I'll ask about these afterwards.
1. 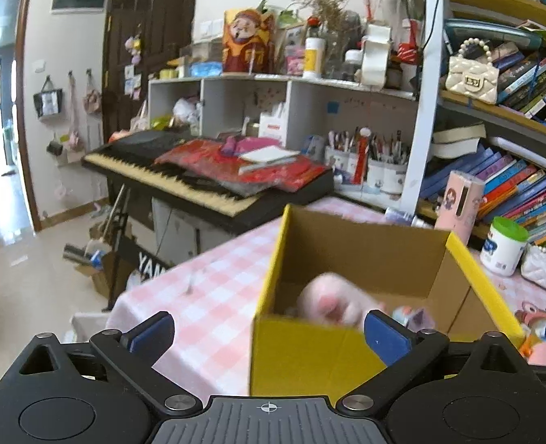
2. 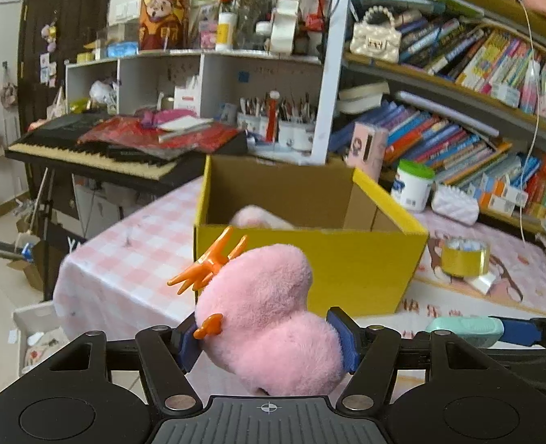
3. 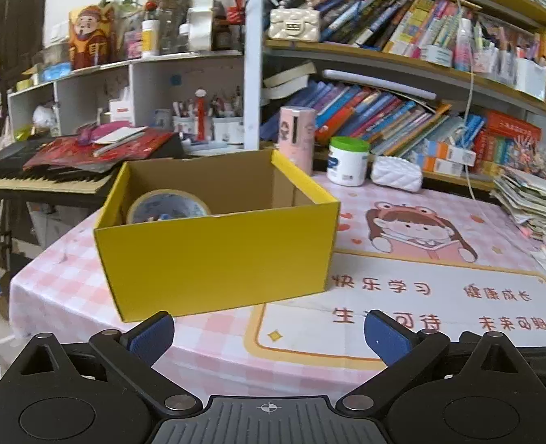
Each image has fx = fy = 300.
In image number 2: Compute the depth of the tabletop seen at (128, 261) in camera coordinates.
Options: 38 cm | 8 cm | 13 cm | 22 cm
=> 38 cm
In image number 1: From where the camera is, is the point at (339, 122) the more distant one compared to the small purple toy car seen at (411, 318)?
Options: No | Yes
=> Yes
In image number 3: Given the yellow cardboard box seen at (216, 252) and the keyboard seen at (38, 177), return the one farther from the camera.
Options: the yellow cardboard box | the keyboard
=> the keyboard
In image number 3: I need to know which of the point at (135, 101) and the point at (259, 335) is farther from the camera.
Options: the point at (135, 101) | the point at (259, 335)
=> the point at (135, 101)
